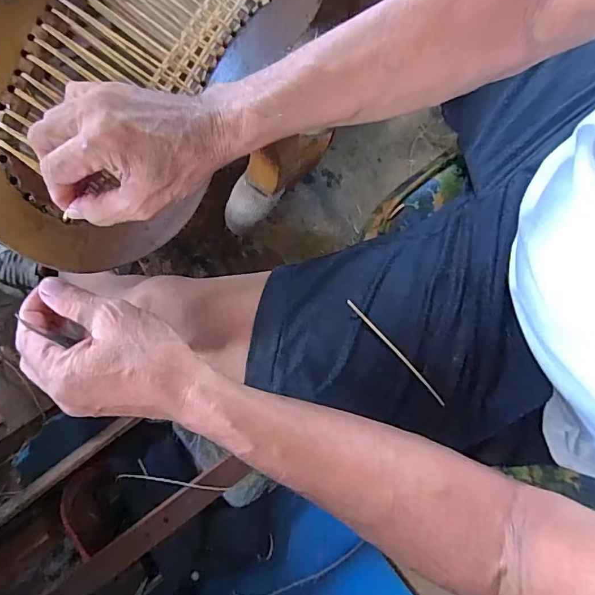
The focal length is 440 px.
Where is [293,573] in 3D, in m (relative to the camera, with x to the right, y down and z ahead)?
(-0.013, 0.379, 0.657)

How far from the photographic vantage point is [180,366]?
0.907 ft

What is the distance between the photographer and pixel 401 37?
0.290 m

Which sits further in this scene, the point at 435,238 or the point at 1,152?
the point at 435,238

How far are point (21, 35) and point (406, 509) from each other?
1.405 feet

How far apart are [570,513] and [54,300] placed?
35.2cm

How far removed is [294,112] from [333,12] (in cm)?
28.1

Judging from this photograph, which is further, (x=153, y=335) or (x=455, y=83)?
(x=455, y=83)

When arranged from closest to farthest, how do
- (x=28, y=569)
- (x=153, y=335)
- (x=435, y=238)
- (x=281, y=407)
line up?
(x=153, y=335) < (x=281, y=407) < (x=435, y=238) < (x=28, y=569)

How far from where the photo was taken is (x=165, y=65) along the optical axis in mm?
349

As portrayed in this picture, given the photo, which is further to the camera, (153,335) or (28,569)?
(28,569)

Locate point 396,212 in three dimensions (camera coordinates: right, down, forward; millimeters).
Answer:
(113, -104, 542)

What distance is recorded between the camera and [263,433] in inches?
11.11

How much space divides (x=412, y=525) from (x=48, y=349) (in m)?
0.251

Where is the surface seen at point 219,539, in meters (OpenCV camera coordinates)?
(-0.127, 0.373, 0.715)

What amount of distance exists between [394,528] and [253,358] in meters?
0.169

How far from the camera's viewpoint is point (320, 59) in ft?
0.967

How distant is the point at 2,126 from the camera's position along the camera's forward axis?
0.291m

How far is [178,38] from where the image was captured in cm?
35.2

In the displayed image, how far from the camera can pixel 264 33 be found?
15.69 inches

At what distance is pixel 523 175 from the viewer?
46.8 centimetres

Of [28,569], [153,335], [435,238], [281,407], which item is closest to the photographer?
[153,335]

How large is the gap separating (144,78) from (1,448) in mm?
794
